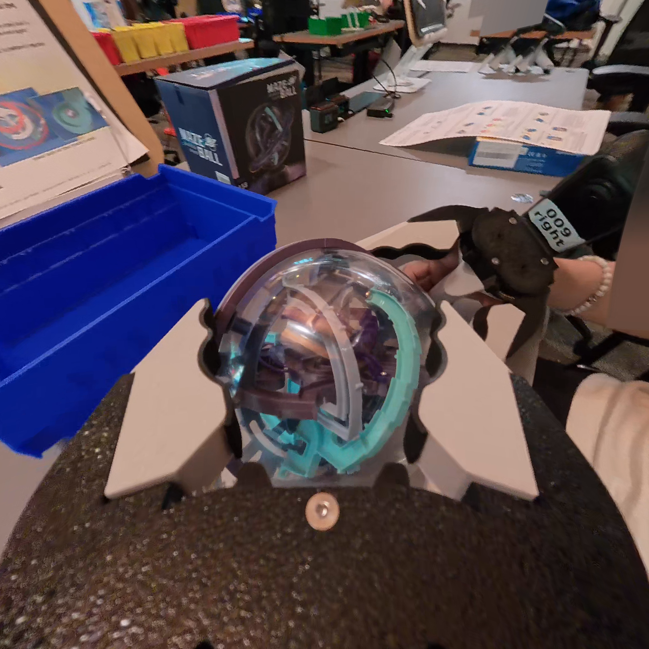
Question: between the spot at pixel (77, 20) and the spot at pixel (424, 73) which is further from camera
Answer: spot at pixel (424, 73)

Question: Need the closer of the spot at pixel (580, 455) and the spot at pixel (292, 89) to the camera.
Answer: spot at pixel (580, 455)

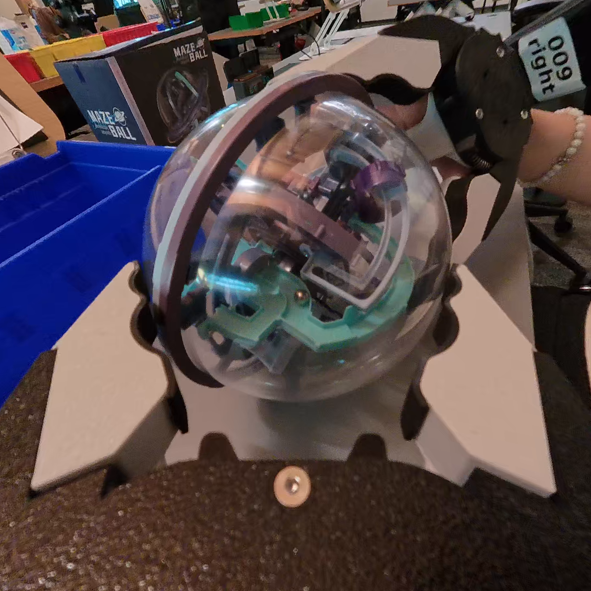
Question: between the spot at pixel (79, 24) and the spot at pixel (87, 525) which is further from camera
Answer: spot at pixel (79, 24)

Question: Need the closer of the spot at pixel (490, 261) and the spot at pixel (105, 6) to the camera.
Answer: spot at pixel (490, 261)

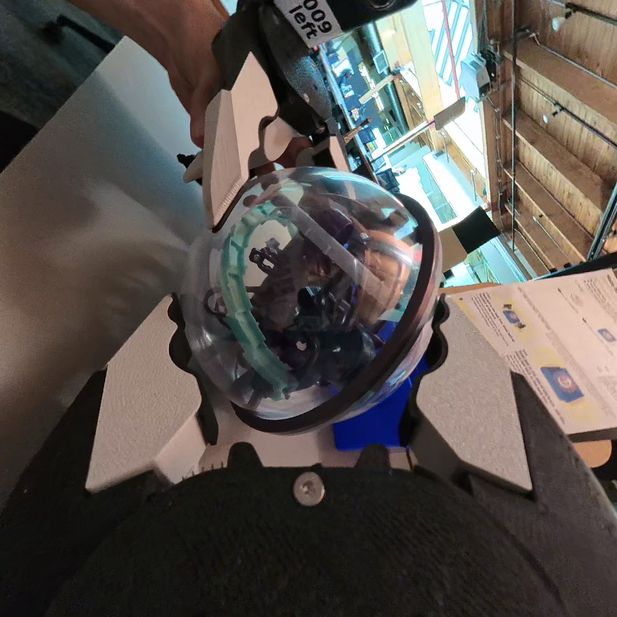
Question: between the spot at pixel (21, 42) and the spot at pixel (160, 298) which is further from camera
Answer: spot at pixel (21, 42)

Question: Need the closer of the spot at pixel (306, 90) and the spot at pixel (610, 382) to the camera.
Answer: spot at pixel (306, 90)

